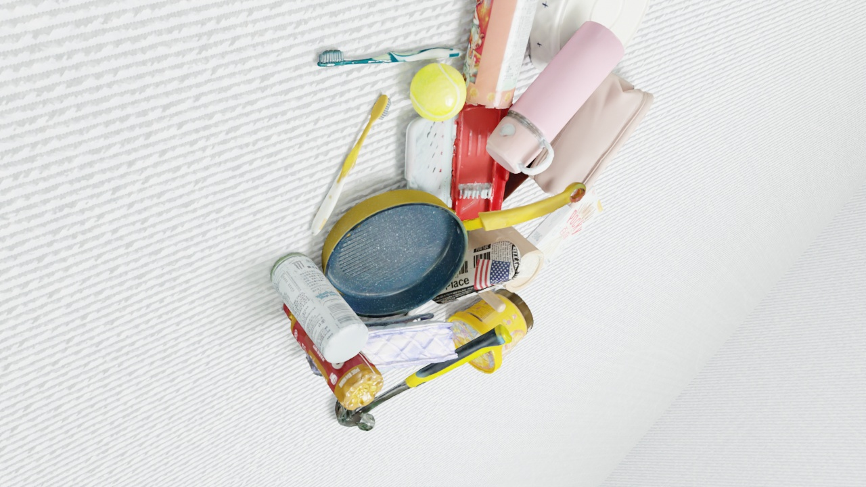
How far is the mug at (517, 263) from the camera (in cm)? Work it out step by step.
Edges: (468, 253), (542, 253)
Real size parallel to the image plane ≈ 11.6 cm
Size in pixels = 542 - 468 = 74 px
Focal length ≈ 620 px
Depth = focal length · real size / size in pixels = 620 · 11.6 / 74 = 97.2 cm
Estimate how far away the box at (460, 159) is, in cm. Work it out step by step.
Edges: (468, 104), (468, 219)
Real size parallel to the image plane ≈ 15.3 cm
Size in pixels = 219 - 104 = 115 px
Depth = focal length · real size / size in pixels = 620 · 15.3 / 115 = 82.5 cm
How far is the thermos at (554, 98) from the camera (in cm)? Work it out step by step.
Edges: (610, 29), (506, 169)
Real size parallel to the image plane ≈ 21.2 cm
Size in pixels = √((610 - 506)² + (169 - 29)²) = 174 px
Depth = focal length · real size / size in pixels = 620 · 21.2 / 174 = 75.5 cm
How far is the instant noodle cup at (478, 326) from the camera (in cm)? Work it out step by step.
Edges: (456, 346), (519, 296)
Real size parallel to the image plane ≈ 14.0 cm
Size in pixels = √((519 - 456)² + (346 - 296)²) = 80 px
Depth = focal length · real size / size in pixels = 620 · 14.0 / 80 = 108.5 cm
